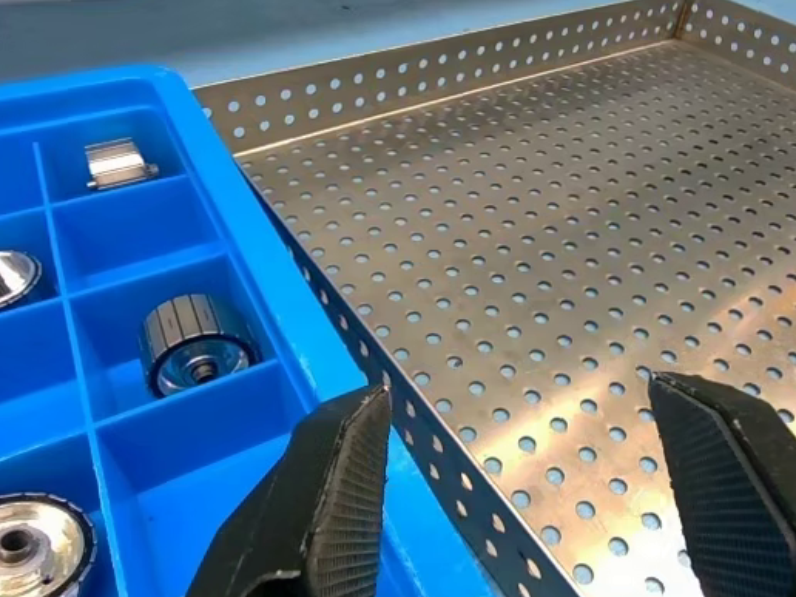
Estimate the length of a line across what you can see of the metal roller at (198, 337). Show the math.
Real span ≈ 3.2 cm
Endpoints: (142, 356), (244, 322)
Span in pixels = √((244 − 142)² + (356 − 322)²) = 108 px
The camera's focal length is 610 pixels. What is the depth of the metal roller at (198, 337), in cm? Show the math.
Distance = focal length × real span / span in pixels = 610 × 3.2 / 108 = 18.1 cm
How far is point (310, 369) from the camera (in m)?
0.15
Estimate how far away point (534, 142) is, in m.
0.38
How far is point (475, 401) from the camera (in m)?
0.23
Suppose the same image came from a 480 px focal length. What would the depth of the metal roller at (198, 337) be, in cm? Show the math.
Distance = focal length × real span / span in pixels = 480 × 3.2 / 108 = 14.2 cm
